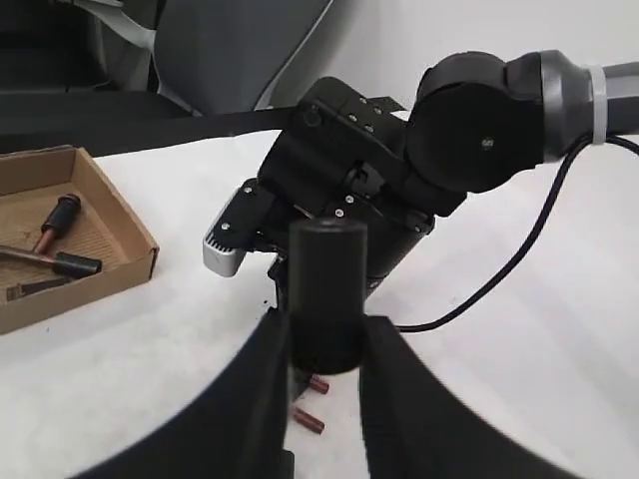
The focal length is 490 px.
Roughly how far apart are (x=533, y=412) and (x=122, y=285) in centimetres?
37.9

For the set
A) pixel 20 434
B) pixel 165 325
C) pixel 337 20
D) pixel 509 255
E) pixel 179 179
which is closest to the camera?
pixel 20 434

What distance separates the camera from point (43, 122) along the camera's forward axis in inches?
41.18

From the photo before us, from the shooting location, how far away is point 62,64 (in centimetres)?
193.8

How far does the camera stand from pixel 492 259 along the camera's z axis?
2.012ft

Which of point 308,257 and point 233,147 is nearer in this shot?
point 308,257

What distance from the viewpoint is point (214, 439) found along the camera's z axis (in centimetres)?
6.7

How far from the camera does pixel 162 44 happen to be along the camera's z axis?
3.831 ft

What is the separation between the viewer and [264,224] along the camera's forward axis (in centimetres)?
31.1

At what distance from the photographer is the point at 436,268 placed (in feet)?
1.860

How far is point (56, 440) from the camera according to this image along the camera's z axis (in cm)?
31.9

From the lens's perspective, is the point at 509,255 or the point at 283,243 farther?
the point at 509,255

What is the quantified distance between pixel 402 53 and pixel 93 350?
718 mm

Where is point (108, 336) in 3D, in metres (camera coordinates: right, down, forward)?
(-0.164, 0.092, 0.383)

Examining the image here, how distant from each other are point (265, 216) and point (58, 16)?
221.5 cm

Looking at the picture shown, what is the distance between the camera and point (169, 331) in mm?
402

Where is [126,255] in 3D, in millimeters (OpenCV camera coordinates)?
(-175, 34, 445)

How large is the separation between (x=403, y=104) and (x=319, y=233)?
839 millimetres

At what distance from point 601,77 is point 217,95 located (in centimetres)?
89.4

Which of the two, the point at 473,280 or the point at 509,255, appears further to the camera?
the point at 509,255

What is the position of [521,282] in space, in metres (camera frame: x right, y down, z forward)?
(0.241, 0.078, 0.594)

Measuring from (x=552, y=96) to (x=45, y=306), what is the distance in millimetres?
362

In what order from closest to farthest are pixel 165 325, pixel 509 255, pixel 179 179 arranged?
pixel 165 325, pixel 179 179, pixel 509 255
